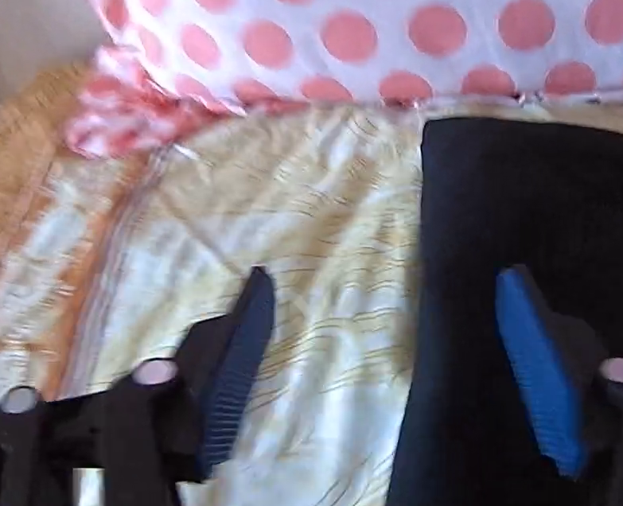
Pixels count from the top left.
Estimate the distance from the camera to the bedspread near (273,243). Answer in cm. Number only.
22.2
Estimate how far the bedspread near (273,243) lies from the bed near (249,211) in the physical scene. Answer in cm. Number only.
2.6
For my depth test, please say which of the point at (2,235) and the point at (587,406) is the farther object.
point at (2,235)
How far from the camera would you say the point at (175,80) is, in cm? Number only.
28.6
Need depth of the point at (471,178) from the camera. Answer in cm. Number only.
17.1
